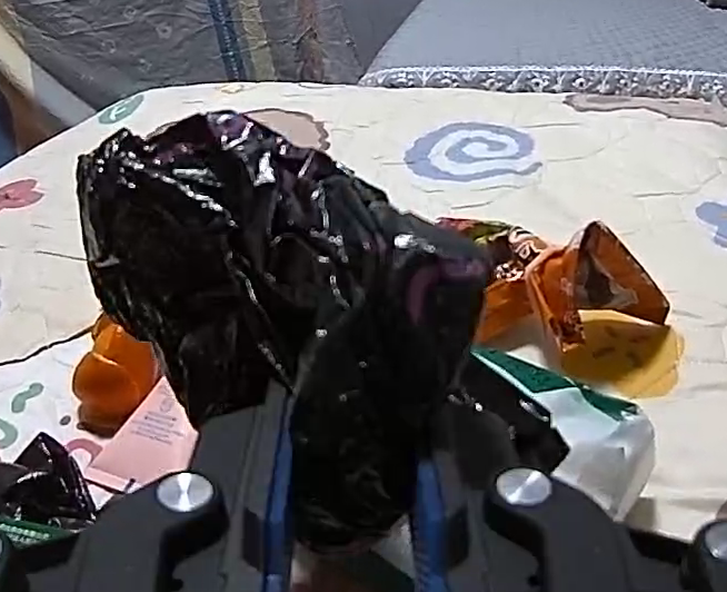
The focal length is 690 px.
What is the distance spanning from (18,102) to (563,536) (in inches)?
84.07

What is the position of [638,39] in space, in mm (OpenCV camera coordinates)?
(573, -509, 1253)

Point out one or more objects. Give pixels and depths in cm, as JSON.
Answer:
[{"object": "crumpled black plastic bag", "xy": [268, 270], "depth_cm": 11.3}]

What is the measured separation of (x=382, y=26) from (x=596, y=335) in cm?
194.1

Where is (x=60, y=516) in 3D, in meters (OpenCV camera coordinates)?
(-0.117, 0.090, 0.241)

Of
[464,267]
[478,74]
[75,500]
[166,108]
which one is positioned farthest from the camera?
[478,74]

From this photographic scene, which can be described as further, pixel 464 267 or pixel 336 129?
pixel 336 129

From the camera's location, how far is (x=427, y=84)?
1158 mm

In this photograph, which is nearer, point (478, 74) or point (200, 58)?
point (478, 74)

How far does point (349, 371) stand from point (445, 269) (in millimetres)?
18

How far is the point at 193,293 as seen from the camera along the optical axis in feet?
0.42

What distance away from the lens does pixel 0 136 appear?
6.298 ft

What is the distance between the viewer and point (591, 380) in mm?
299

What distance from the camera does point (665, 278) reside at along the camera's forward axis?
354 millimetres

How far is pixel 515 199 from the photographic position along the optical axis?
0.46 m

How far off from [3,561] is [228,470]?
0.109 feet

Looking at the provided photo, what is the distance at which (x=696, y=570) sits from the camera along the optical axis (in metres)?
0.07

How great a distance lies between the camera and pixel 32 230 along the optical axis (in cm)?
50.6
